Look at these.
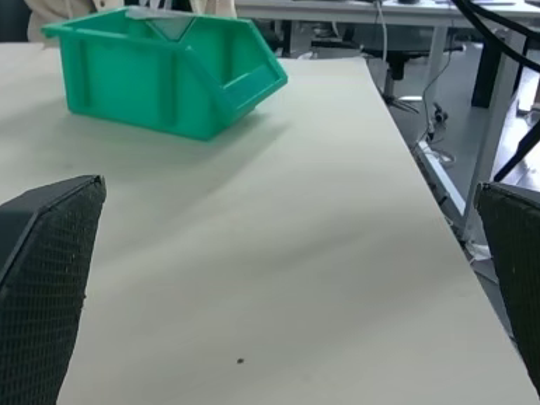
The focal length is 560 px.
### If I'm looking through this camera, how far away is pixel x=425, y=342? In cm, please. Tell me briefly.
I'd say 25.2cm.

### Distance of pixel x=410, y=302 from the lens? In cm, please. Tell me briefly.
27.8cm or so.

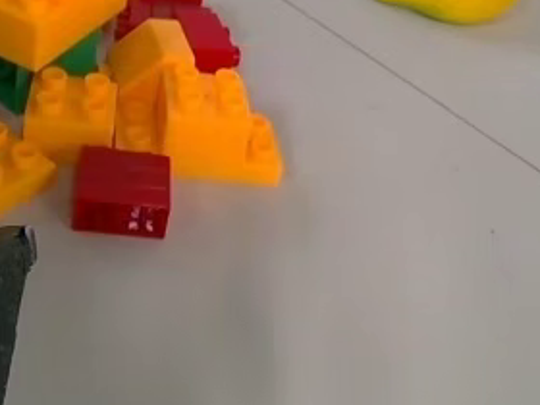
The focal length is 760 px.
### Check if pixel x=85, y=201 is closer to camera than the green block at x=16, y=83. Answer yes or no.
Yes

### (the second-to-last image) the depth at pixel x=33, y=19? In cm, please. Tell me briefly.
The depth is 84.7cm.

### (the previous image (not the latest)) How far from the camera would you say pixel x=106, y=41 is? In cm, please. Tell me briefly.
Around 44.5cm.

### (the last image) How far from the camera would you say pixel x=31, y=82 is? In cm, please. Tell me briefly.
The depth is 27.3cm.

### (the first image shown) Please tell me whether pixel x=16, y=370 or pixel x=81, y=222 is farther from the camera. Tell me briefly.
Pixel x=81, y=222 is the more distant one.

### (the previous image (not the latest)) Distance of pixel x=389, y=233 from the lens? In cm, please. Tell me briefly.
The camera is 33.8cm from pixel x=389, y=233.

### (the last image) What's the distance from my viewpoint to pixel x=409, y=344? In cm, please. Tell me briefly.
Depth: 24.8cm.

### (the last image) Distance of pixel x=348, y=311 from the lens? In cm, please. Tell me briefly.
The depth is 25.3cm.

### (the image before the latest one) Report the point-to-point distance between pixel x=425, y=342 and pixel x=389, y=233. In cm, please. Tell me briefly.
Estimated: 9.6cm.

